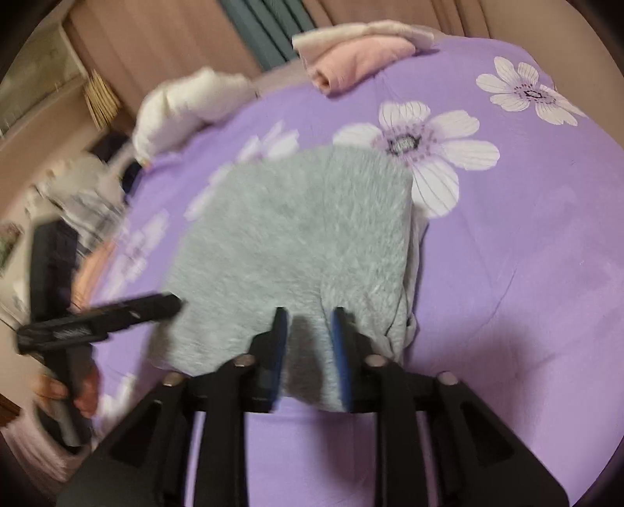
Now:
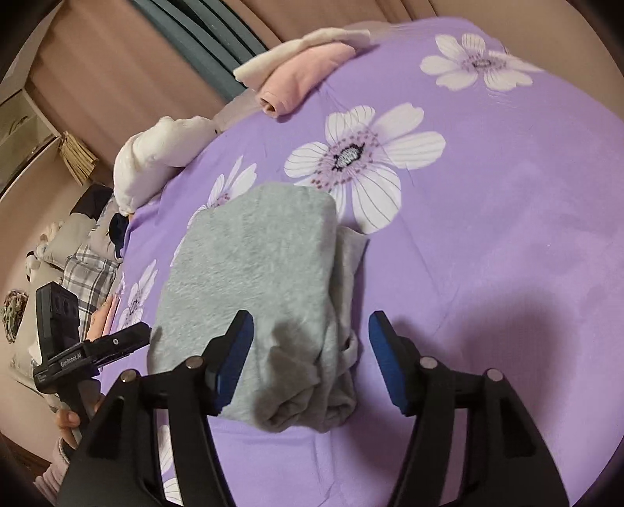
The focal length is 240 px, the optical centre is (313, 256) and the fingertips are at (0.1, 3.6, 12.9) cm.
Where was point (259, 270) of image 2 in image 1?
[321, 230]
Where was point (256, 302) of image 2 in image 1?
[315, 264]
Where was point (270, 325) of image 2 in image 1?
[332, 290]
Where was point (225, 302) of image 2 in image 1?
[271, 259]
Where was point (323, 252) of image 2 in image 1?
[404, 223]
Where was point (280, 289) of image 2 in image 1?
[346, 254]
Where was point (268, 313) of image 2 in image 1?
[330, 277]
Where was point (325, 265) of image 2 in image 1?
[405, 236]
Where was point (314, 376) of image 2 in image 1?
[388, 348]
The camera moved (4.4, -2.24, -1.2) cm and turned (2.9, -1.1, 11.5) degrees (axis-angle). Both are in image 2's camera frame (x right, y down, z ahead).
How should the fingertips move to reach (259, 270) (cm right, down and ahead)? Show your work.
In image 1: (321, 230)
Lens distortion: small
With the camera's turn undone = (321, 230) rotated by (-2.9, 1.1, -11.5) degrees = (321, 241)
Parallax in x = 321 - 259 = 62 px
Pixels from centre = 321 - 313 = 8 px
Depth = (focal length × move right - pixels from centre × move ahead) / parallax = (240 × 4.4 - 8 × (-1.2)) / 62 = (1056 - (-9.6)) / 62 = 1065.6 / 62 = 17.2 cm
Right of the camera = (x - centre x) × depth / focal length = (259 - 313) × 17.2 / 240 = -3.9 cm
Down from the camera = (y - centre y) × depth / focal length = (270 - 256) × 17.2 / 240 = 1.0 cm
Offset = (right, down, depth) - fingertips = (-3.9, 1.0, 17.2) - (0.1, 3.6, 12.9) = (-4.0, -2.6, 4.3) cm
Between the fingers? no
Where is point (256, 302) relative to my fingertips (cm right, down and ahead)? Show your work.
In image 1: (315, 264)
Lens distortion: small
With the camera's turn undone = (315, 264) rotated by (-2.9, 1.1, -11.5) degrees = (322, 275)
Parallax in x = 322 - 256 = 66 px
Pixels from centre = 322 - 313 = 9 px
Depth = (focal length × move right - pixels from centre × move ahead) / parallax = (240 × 4.4 - 9 × (-1.2)) / 66 = (1056 - (-10.8)) / 66 = 1066.8 / 66 = 16.2 cm
Right of the camera ≈ -4.0 cm
Down from the camera ≈ 3.3 cm
Offset = (right, down, depth) - fingertips = (-4.0, 3.3, 16.2) - (0.1, 3.6, 12.9) = (-4.1, -0.3, 3.3) cm
Between the fingers? no
